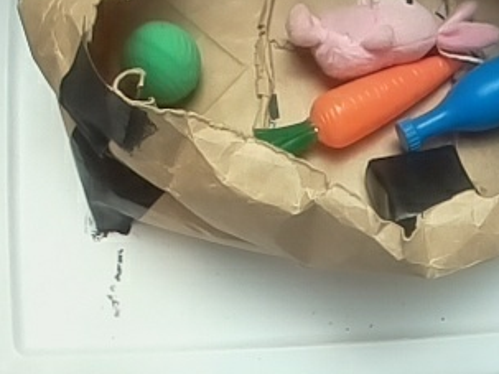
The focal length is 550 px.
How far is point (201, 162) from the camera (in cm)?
17.8
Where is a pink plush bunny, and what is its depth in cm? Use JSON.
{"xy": [373, 35], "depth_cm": 26.2}
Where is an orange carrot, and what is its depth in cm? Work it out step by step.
Location: (364, 102)
Edge pixels: (349, 83), (375, 130)
Apparent span = sqrt((375 - 349)^2 + (130 - 83)^2) = 54 px
True span ≈ 2.8 cm
Depth = focal length * true span / apparent span = 550 * 2.8 / 54 = 28.5 cm
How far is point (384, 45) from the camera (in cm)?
26.3
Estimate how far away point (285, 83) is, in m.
0.299
